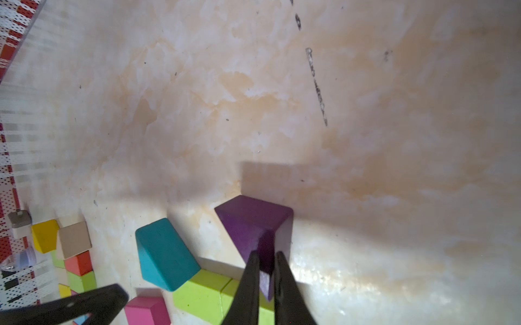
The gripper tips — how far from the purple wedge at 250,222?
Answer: 21 mm
